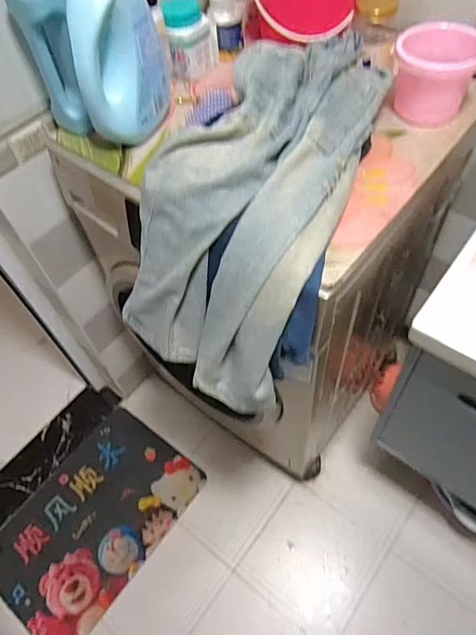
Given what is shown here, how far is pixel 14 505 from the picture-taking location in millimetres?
1384

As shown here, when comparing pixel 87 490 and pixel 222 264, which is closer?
pixel 222 264

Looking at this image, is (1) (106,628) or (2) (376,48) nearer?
(2) (376,48)

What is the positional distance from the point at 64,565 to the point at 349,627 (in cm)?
78.7

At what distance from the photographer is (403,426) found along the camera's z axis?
1.21 meters

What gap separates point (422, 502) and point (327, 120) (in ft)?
3.55

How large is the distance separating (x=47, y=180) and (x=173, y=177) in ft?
1.32

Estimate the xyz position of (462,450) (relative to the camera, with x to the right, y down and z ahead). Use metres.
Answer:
(0.558, 0.330, 1.130)

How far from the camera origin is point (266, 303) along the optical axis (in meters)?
0.59

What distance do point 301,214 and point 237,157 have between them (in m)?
0.12

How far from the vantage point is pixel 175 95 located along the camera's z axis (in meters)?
0.88

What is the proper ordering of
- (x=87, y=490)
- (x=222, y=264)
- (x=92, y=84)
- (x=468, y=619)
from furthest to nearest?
(x=87, y=490)
(x=468, y=619)
(x=92, y=84)
(x=222, y=264)

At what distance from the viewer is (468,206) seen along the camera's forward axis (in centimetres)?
103.5

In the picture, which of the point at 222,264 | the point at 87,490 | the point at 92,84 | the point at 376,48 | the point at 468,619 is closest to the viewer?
the point at 222,264

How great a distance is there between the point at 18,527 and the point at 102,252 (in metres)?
0.90

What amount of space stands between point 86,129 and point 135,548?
1093mm

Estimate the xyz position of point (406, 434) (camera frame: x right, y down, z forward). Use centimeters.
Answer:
(44.8, 31.0, 120.7)

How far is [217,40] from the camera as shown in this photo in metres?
0.89

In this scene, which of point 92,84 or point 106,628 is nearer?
point 92,84

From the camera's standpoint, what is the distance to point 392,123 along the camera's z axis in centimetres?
77.2

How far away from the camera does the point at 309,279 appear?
58.4 centimetres

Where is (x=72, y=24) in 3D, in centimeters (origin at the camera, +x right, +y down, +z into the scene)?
(-23.2, -41.3, 64.5)

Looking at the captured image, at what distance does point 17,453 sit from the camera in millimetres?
1484
